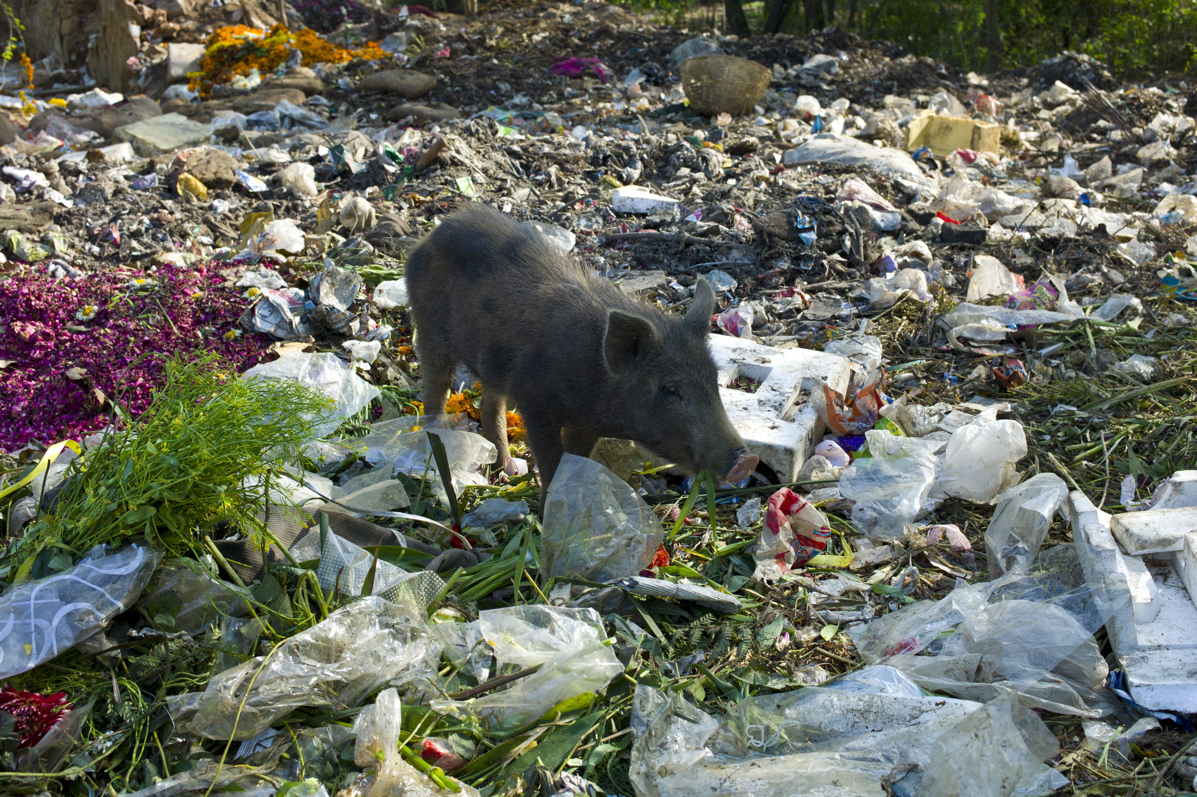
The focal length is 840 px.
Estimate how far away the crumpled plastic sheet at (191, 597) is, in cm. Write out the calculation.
Edges: (160, 567), (245, 615)
Real span ≈ 31.6 cm
Apparent span = √((245 - 160)² + (615 - 567)²) = 98 px
Depth = focal length × real span / apparent span = 840 × 31.6 / 98 = 270.9 cm
